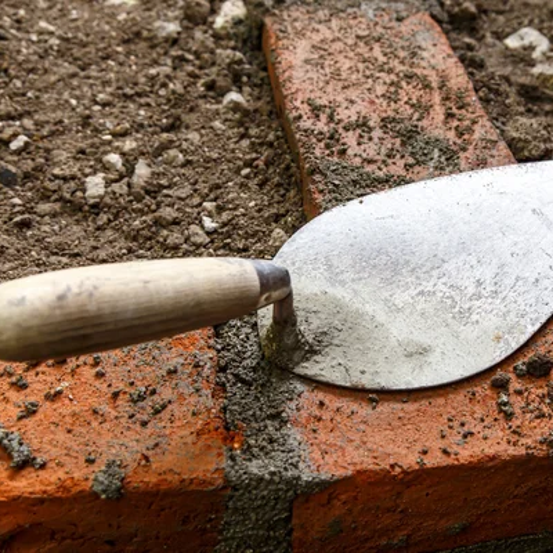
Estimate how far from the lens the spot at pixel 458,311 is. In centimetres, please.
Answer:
Around 58.5 cm
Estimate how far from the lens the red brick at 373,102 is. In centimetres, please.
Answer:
Around 67.6 cm
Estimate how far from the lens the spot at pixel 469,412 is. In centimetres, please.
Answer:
Around 56.2 cm
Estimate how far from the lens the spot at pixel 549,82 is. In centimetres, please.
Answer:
Around 75.2 cm
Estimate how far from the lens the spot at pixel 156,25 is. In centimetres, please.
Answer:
Around 74.4 cm
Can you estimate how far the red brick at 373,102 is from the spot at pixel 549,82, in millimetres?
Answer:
Around 125 mm
